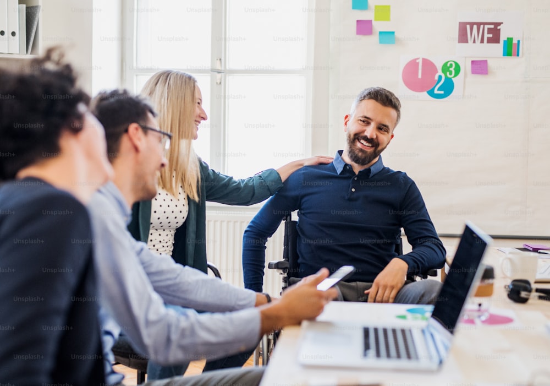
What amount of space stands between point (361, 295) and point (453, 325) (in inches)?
37.4

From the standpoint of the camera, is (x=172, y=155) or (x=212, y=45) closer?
(x=172, y=155)

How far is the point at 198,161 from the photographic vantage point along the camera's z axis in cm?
233

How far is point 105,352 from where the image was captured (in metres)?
1.13

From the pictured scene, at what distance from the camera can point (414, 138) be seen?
10.8ft

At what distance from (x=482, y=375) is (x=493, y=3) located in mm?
2814

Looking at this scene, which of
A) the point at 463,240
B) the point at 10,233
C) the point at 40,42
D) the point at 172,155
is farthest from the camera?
the point at 40,42

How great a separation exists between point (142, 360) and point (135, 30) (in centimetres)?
261

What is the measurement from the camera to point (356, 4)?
3258 millimetres

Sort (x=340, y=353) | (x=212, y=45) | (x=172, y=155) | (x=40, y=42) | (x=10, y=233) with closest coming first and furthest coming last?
(x=10, y=233) → (x=340, y=353) → (x=172, y=155) → (x=40, y=42) → (x=212, y=45)

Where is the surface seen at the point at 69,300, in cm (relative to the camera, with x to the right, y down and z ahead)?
(-30, 16, 80)

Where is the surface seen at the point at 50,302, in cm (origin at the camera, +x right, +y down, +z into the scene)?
(-30, 15, 74)

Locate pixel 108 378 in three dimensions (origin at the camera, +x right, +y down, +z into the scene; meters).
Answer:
(-0.34, 0.38, 1.11)

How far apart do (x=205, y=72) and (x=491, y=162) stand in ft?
6.28

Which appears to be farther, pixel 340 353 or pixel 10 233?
pixel 340 353

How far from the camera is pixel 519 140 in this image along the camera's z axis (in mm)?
3254

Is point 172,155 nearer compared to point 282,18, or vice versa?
point 172,155

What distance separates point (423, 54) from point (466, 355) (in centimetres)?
251

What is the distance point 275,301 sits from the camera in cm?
130

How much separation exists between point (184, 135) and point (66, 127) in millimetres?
1394

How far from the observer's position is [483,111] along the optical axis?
3.26m

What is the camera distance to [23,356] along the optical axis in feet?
2.33

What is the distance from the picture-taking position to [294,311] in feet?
4.13
